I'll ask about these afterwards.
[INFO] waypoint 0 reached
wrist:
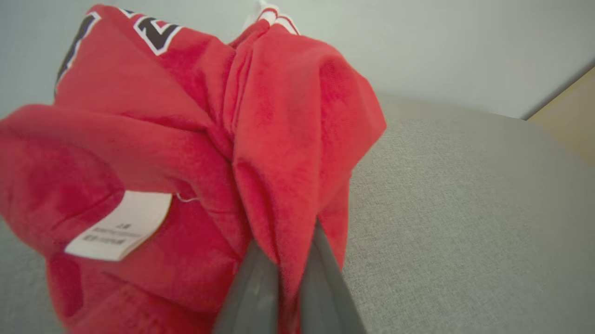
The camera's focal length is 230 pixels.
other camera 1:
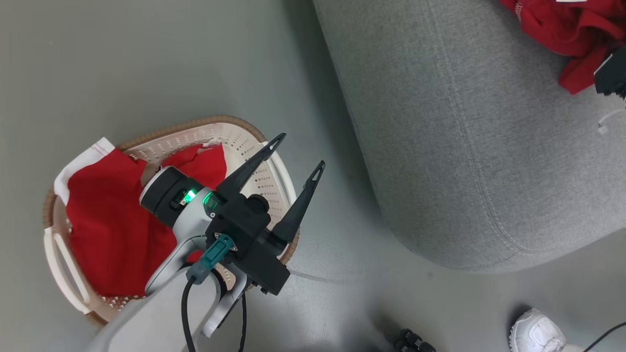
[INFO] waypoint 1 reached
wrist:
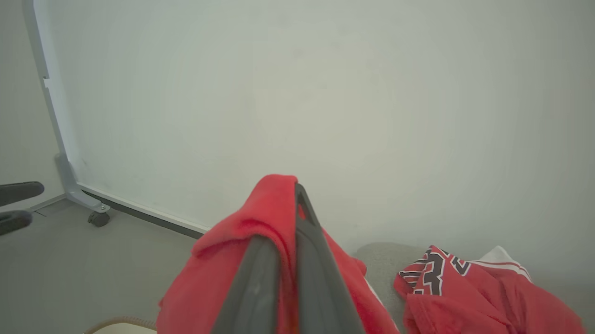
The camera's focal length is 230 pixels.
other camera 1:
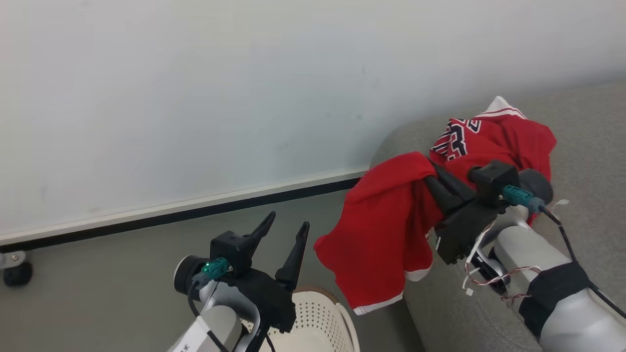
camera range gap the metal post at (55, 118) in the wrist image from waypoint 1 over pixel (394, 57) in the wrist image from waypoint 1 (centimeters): 27.8
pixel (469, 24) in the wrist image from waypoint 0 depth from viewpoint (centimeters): 39.0
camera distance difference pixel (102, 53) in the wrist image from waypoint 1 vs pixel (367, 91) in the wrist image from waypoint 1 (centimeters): 14.7
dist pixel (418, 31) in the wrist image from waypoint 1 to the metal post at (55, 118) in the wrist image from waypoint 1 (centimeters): 111.9
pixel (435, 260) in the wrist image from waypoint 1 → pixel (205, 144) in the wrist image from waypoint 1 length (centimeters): 63.0
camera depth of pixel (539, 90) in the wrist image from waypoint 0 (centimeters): 52.8
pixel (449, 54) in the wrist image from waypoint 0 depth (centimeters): 43.6
